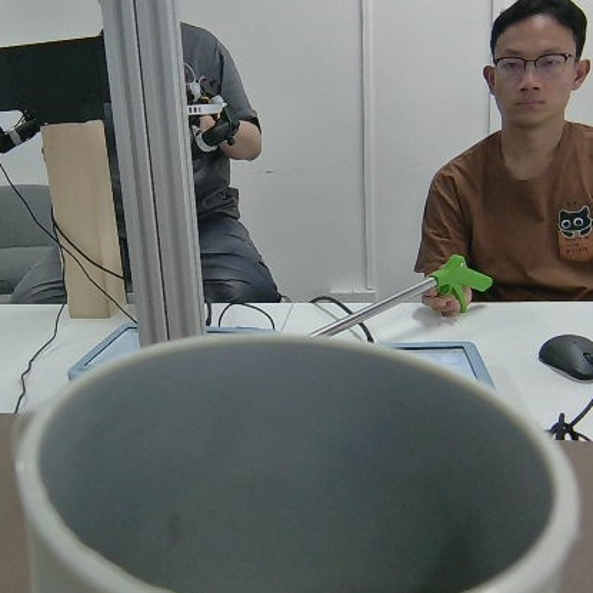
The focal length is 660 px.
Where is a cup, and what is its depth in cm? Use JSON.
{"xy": [243, 479], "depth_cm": 14.4}
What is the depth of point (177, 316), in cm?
62.8
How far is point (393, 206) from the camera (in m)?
2.453
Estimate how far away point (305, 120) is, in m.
2.430
